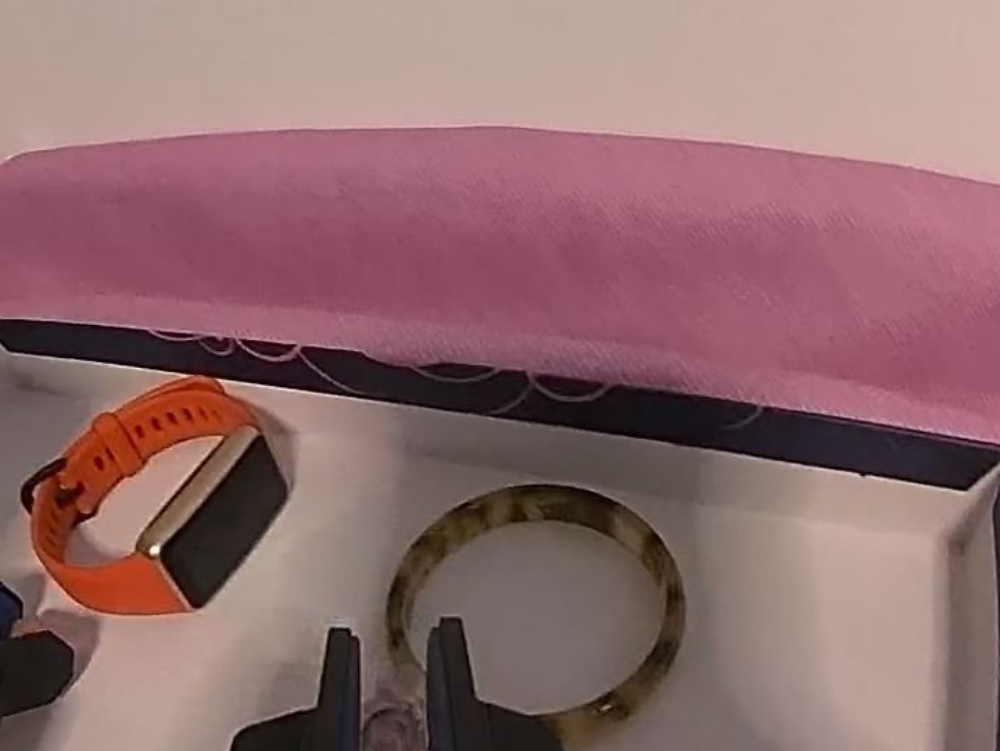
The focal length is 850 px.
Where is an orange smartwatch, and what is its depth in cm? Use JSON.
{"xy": [229, 501], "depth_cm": 19.3}
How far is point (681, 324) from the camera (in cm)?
23.8
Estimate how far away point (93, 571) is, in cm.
18.6
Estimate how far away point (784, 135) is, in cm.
21.3
